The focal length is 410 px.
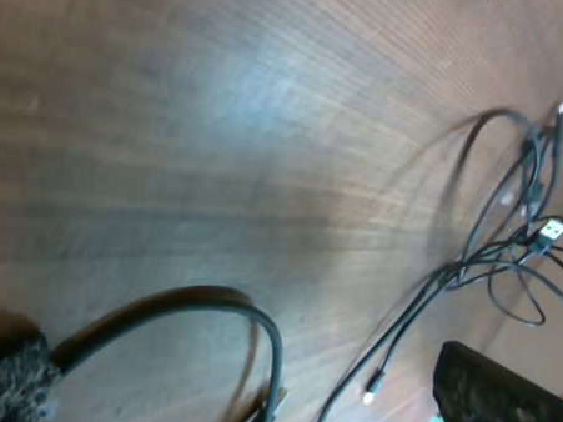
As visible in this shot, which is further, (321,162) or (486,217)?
(486,217)

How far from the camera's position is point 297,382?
217mm

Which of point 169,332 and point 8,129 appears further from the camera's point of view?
point 169,332

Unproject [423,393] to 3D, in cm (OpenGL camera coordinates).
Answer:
(18.4, -23.8, -53.8)

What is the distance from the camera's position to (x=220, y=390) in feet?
0.534

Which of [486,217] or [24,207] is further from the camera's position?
[486,217]

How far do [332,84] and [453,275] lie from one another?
255mm

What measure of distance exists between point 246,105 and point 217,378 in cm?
10.9

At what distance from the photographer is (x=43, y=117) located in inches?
2.78

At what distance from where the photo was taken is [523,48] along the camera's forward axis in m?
0.219

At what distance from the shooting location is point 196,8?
3.25 inches

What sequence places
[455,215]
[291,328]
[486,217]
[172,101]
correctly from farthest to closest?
1. [486,217]
2. [455,215]
3. [291,328]
4. [172,101]

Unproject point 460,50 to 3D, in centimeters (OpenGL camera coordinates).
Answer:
(7.3, 6.6, -17.2)

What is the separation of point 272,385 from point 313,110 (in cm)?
13.2

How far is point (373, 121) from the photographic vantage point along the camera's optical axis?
150 millimetres

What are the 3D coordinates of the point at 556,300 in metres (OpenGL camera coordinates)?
(0.503, -0.164, -0.781)

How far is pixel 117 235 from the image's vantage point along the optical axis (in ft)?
0.309

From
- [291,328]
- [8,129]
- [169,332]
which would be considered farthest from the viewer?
[291,328]

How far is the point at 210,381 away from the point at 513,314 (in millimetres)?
826

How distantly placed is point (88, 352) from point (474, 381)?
9.2 centimetres

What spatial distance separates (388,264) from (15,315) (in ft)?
0.607

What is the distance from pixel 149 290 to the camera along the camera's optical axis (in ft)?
0.359

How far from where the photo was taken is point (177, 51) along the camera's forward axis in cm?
8.4
